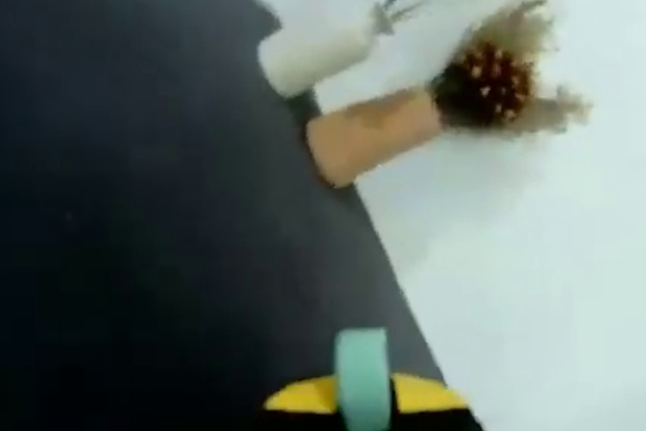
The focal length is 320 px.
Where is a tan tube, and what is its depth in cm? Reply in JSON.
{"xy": [377, 136], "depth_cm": 32.9}
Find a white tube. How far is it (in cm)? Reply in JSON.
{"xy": [318, 51], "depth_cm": 28.3}
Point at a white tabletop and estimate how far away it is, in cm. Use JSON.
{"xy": [628, 236], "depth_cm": 48.3}
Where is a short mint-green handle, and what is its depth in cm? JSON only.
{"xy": [362, 388], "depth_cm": 8.4}
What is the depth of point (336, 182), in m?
0.36
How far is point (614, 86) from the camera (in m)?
0.40
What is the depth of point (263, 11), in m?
0.35
